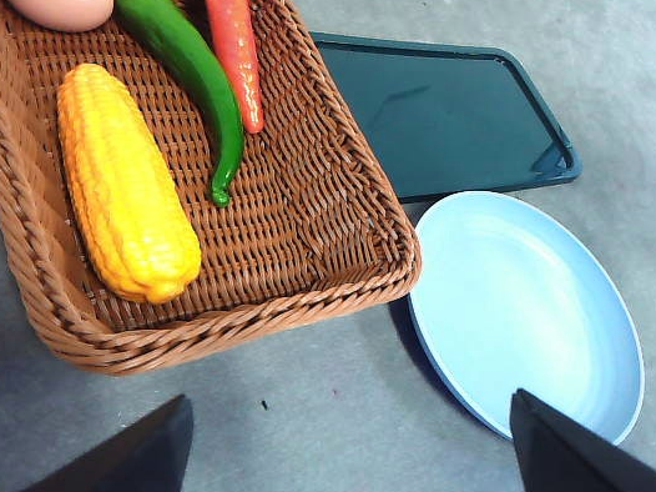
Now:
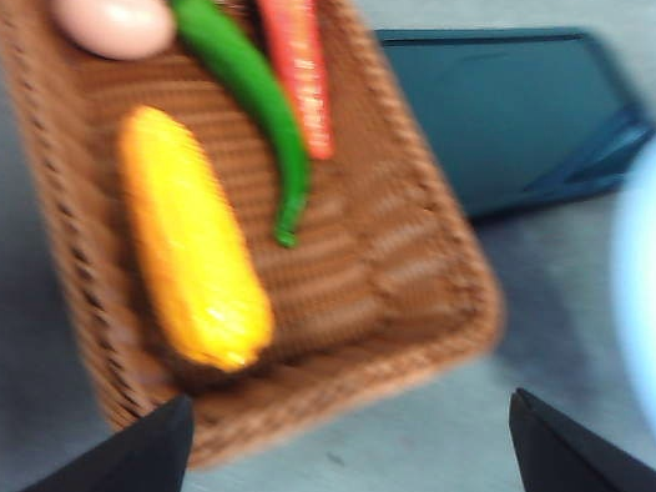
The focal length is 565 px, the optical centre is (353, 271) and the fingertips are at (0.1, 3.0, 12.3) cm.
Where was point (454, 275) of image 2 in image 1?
[378, 230]
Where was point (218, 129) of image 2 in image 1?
[156, 99]
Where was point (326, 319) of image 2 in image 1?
[260, 273]
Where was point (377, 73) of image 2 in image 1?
[308, 53]
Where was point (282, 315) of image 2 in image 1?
[219, 268]
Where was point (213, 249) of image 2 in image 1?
[149, 185]
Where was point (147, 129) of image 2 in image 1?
[85, 78]
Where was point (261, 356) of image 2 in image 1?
[196, 302]
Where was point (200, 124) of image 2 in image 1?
[138, 93]
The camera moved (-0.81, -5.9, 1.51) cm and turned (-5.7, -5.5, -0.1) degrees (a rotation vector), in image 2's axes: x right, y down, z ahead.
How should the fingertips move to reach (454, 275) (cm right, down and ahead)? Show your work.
Same point in image 1: (378, 230)
Lens distortion: small
With the camera's turn undone = (378, 230) rotated by (5.7, 5.5, 0.1) degrees = (434, 172)
Disparity in y = 172 - 275 = -103 px
Pixels from centre = 172 - 271 = -99 px
Depth = (focal length * move down - pixels from centre * move ahead) / disparity = (565 * (-5.9) - (-99) * 1.51) / (-103) = (-3333.5 - (-149.49)) / (-103) = -3184.01 / (-103) = 30.9 cm
Right of the camera = (x - centre x) * depth / focal length = (454 - 353) * 30.9 / 565 = 5.5 cm
Down from the camera = (y - centre y) * depth / focal length = (275 - 271) * 30.9 / 565 = 0.2 cm
Offset = (right, down, depth) - fingertips = (5.5, 0.2, 30.9) - (0.1, 3.0, 12.3) = (5.4, -2.8, 18.6) cm
If I closed now, would that point be between the fingertips? no
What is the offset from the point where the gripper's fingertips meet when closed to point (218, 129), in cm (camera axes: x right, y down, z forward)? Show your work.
Same point in image 1: (156, 99)
Lens distortion: small
With the camera's turn undone = (156, 99) rotated by (5.7, 5.5, 0.1) degrees = (210, 41)
Disparity in y = 41 - 129 = -88 px
Pixels from centre = 41 - 271 = -230 px
Depth = (focal length * move down - pixels from centre * move ahead) / disparity = (565 * (-5.9) - (-230) * 1.51) / (-88) = (-3333.5 - (-347.3)) / (-88) = -2986.2 / (-88) = 33.9 cm
Right of the camera = (x - centre x) * depth / focal length = (218 - 353) * 33.9 / 565 = -8.1 cm
Down from the camera = (y - centre y) * depth / focal length = (129 - 271) * 33.9 / 565 = -8.5 cm
Offset = (right, down, depth) - fingertips = (-8.1, -8.5, 33.9) - (0.1, 3.0, 12.3) = (-8.2, -11.5, 21.6) cm
If I closed now, would that point be between the fingertips? no
